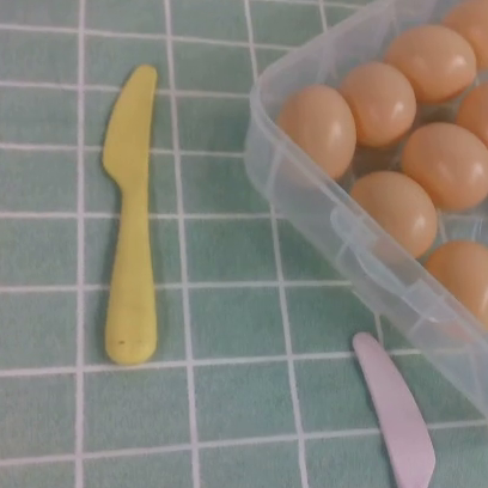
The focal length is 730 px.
Operator: I need the width of the egg at (x=432, y=55). [m]
Robot: 0.04 m
Operator: Who is nearer to the camera, the yellow knife at (x=132, y=319) or the egg at (x=432, y=55)?
Robot: the yellow knife
Operator: Please estimate how far the pink knife at (x=400, y=420) lies from the yellow knife at (x=132, y=319). [m]
Robot: 0.13 m
